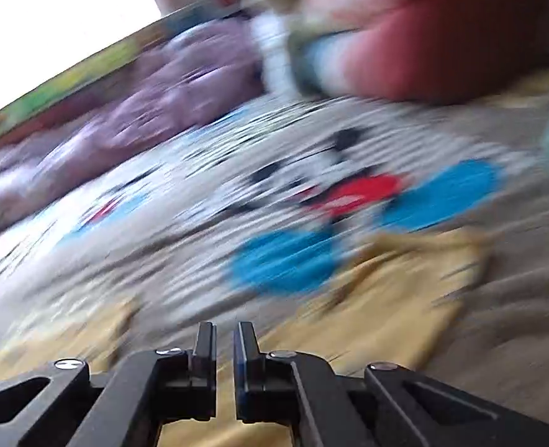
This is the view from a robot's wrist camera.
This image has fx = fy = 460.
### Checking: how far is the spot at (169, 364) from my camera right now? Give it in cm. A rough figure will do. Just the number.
9

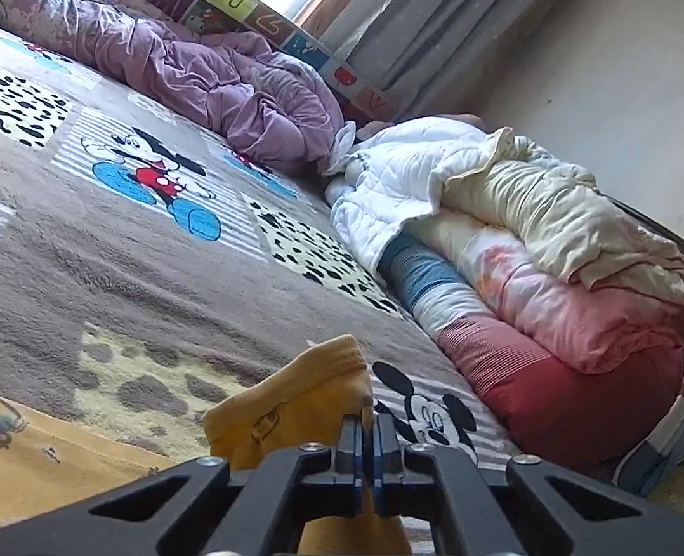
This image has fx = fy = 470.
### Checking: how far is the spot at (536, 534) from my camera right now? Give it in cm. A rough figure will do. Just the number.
7

